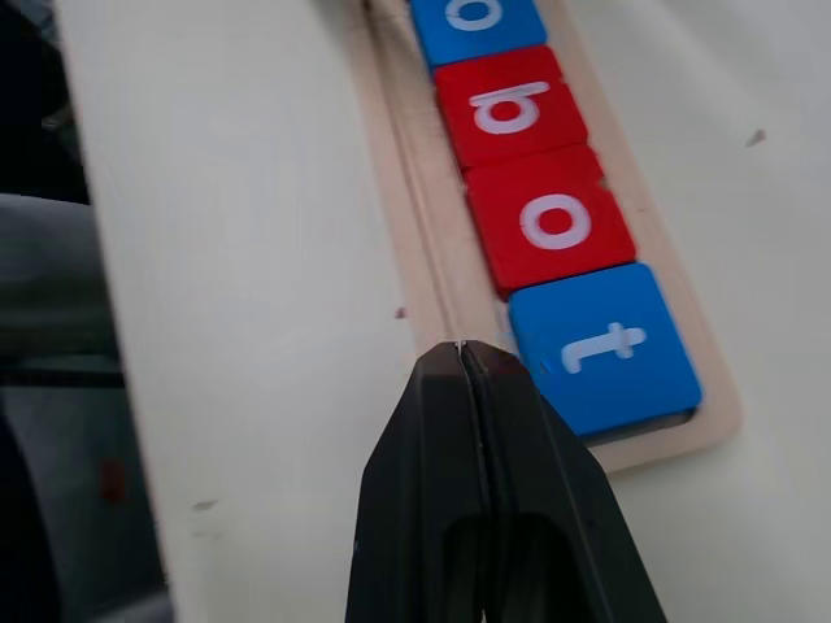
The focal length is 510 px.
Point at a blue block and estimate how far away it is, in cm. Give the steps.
Position in the image: (601, 349)
Opposite edges: (585, 276), (625, 430)
Apparent span = sqrt((625 - 585)^2 + (430 - 276)^2) = 159 px
True span ≈ 3.2 cm
Distance from the camera = focal length * true span / apparent span = 510 * 3.2 / 159 = 10.3 cm
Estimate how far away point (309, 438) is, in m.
0.12
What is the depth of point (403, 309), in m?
0.13
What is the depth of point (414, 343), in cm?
12.4
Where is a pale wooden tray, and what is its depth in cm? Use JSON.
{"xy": [455, 304], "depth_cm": 11.7}
